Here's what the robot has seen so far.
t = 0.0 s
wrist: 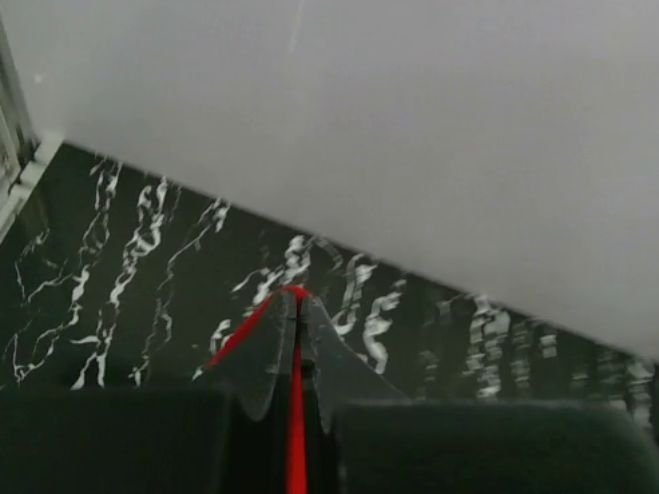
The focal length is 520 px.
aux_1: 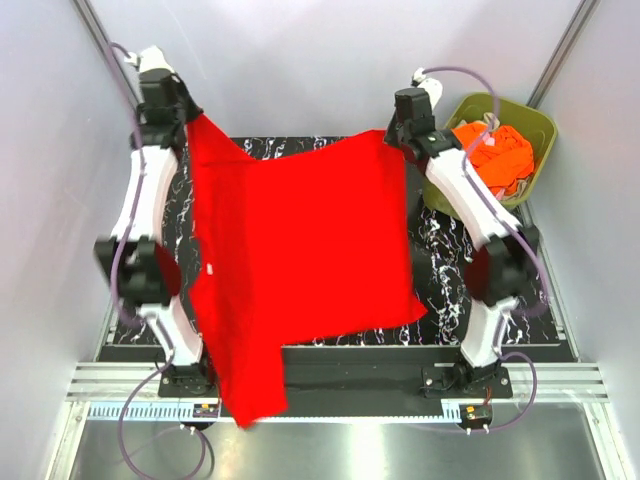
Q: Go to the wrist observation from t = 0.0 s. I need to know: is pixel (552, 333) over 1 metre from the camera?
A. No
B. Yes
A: A
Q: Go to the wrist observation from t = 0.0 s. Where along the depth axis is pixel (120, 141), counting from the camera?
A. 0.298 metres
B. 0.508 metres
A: B
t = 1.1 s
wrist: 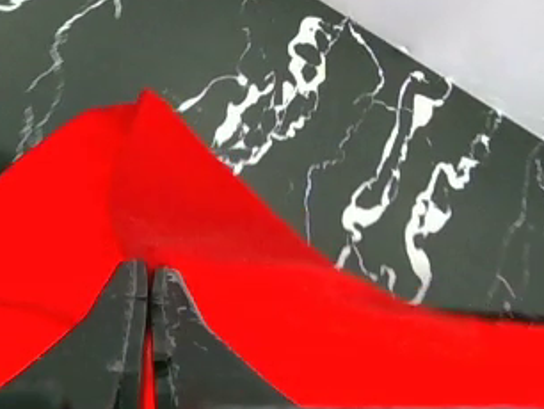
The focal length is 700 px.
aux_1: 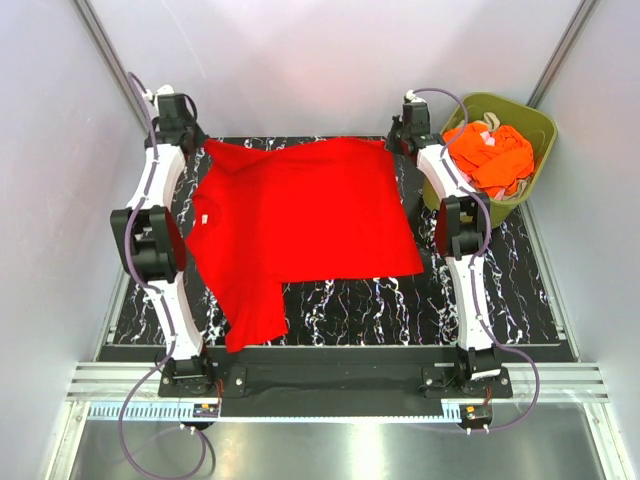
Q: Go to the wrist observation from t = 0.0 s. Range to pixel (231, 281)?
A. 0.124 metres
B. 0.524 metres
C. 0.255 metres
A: B
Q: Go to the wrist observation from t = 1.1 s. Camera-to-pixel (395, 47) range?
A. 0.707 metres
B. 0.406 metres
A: B
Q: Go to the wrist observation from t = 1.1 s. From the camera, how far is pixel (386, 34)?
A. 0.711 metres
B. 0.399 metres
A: B
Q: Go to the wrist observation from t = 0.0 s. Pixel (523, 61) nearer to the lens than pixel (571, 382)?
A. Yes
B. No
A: A
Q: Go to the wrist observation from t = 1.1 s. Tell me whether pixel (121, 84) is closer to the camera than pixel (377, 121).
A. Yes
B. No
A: A
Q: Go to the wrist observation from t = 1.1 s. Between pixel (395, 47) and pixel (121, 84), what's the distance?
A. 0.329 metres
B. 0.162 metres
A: B
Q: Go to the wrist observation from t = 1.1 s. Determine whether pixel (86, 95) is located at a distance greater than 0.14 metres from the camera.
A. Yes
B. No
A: A
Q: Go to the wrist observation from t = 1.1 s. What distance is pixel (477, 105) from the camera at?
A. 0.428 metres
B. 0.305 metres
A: A
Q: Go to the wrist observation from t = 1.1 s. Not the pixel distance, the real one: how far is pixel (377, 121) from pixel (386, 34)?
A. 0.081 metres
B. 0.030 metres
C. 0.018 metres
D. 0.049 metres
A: D
